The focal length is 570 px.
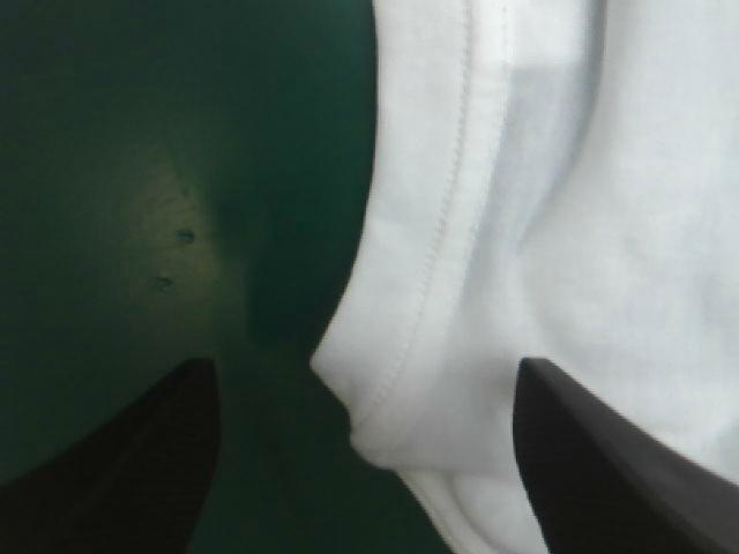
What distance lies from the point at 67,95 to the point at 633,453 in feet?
0.41

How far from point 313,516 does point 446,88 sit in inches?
4.67

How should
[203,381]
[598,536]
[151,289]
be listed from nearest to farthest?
[598,536]
[203,381]
[151,289]

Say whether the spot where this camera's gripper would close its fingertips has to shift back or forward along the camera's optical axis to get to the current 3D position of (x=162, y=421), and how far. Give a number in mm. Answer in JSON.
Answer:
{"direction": "back", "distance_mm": 29}

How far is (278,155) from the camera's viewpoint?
0.412 ft

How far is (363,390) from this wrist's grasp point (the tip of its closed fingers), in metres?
0.01

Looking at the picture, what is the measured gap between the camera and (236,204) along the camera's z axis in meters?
0.13

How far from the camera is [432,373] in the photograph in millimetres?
135

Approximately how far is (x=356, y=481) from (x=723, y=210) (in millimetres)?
110

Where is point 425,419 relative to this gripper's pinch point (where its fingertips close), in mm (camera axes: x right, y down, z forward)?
(13, 9, 17)

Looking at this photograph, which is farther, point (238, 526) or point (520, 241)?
point (238, 526)

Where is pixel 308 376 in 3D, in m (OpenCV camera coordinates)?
(-0.014, 0.032, 0.144)

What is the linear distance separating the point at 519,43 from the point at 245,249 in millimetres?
74

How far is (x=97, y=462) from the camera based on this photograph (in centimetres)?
7.8

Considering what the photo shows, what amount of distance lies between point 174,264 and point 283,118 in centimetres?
4.4

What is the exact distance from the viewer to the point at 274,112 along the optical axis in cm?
12.3

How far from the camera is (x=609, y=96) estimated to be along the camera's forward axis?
113 mm

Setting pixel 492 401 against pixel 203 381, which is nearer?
pixel 203 381

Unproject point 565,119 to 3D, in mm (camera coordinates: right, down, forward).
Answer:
(41, -27, 118)

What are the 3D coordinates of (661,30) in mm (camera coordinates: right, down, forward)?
(55, -41, 108)

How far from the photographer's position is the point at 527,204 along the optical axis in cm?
12.4

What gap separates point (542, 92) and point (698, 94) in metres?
0.03

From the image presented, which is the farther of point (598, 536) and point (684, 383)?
point (684, 383)

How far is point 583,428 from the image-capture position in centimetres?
8.8

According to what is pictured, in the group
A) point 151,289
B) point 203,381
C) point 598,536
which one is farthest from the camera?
point 151,289

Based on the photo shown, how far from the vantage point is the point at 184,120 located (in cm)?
12.4

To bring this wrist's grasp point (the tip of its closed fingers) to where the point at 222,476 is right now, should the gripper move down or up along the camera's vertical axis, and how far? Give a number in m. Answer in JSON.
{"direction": "down", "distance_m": 0.030}
